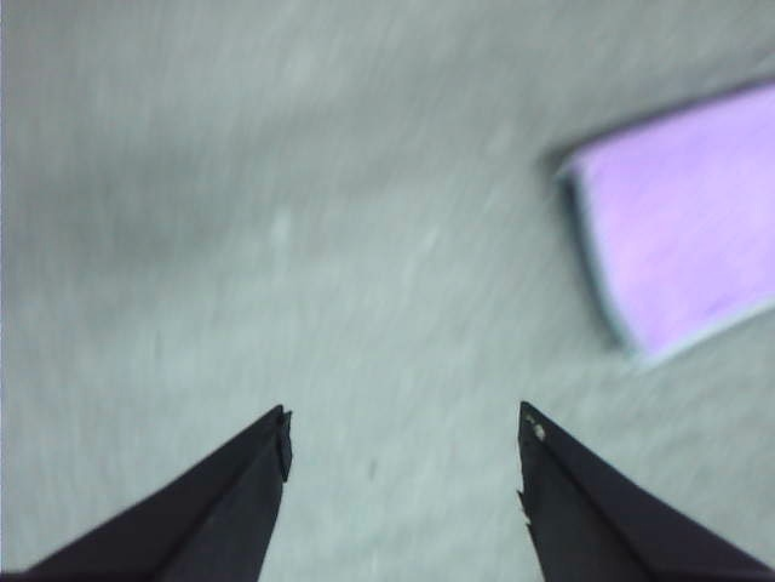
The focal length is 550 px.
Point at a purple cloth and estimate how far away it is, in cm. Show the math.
Location: (676, 190)
Endpoints: (666, 117), (728, 325)
Size in the image = sqrt((728 - 666)^2 + (325 - 117)^2) = 217 px
Physical size ≈ 12.1 cm
Depth = focal length * physical size / size in the image = 550 * 12.1 / 217 = 30.7 cm
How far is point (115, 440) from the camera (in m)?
0.271
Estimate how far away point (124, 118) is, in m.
0.270
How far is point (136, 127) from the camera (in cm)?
27.1
